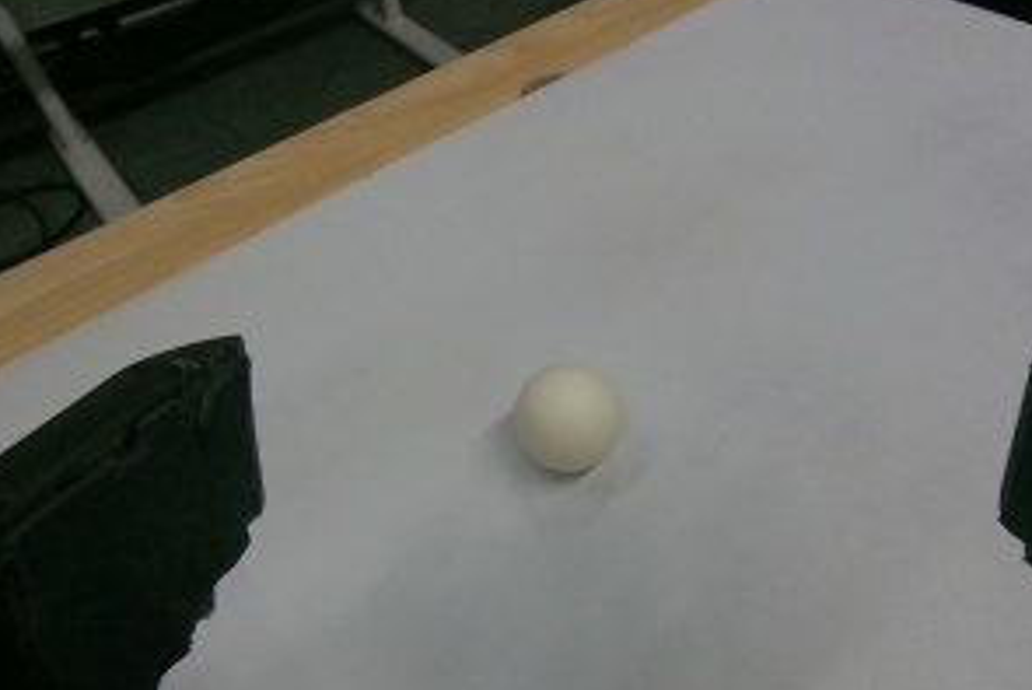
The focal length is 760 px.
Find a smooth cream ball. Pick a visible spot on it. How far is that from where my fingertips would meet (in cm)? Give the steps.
Where the fingertips would meet: at (624, 390), depth ≈ 11.4 cm
Smooth cream ball: at (568, 411), depth ≈ 26.6 cm
Forward = object depth - fingertip depth = 26.6 - 11.4 = 15.2 cm
Right of the fingertips ≈ -0.7 cm
Down from the fingertips ≈ 1.7 cm
Straight-line distance = √(forward² + right² + down²) = √(15.2² + (-0.7)² + 1.7²) = 15.3 cm
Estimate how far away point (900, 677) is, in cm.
23.6
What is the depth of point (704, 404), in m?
0.307
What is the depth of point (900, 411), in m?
0.301
